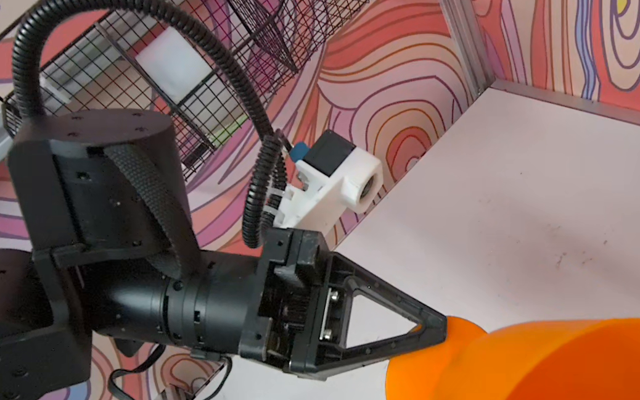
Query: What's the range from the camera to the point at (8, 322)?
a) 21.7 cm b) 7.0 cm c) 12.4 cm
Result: a)
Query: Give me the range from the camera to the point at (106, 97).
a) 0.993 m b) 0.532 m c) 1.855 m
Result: b)
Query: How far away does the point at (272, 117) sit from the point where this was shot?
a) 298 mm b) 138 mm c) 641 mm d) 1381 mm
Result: c)
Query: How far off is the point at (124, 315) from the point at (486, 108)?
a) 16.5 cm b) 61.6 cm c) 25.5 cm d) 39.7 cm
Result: b)
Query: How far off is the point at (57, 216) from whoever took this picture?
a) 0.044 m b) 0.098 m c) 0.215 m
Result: c)
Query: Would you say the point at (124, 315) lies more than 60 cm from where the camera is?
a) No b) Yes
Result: a)
